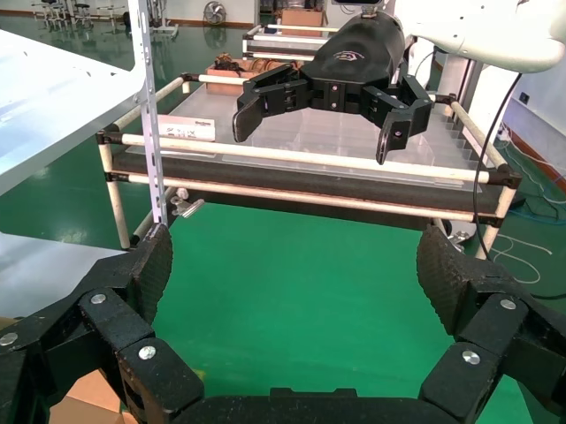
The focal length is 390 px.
> Checking: how far is pixel <40, 109> from pixel <111, 151> (mm)?
550
> Checking: how far is pixel <427, 215> from pixel <8, 67> (mm)?
896
> Checking: how far is pixel <290, 126> from pixel <352, 289> (mm)?
786
> In terms of distance to the camera, which is greater: pixel <225, 321> or pixel <111, 151>?
pixel <111, 151>
